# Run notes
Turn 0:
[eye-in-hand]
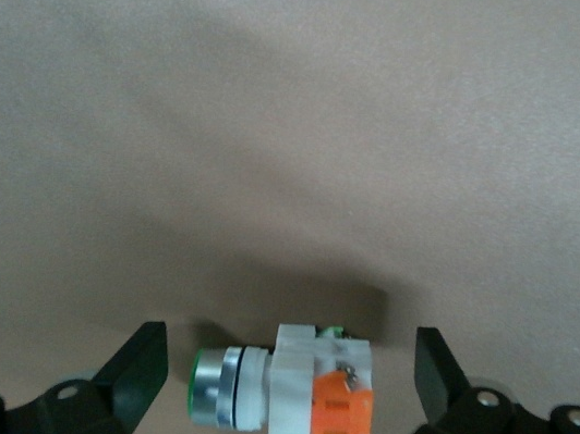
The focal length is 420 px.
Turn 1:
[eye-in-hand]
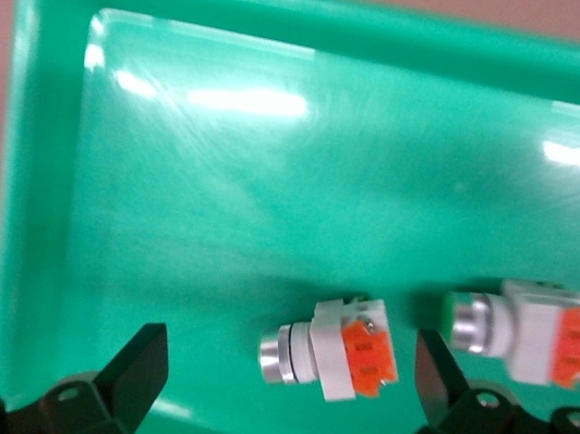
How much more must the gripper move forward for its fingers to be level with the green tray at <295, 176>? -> 51 mm.
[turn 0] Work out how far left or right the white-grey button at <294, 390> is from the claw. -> 3 mm right.
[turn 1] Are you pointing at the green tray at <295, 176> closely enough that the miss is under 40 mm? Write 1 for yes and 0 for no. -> 0
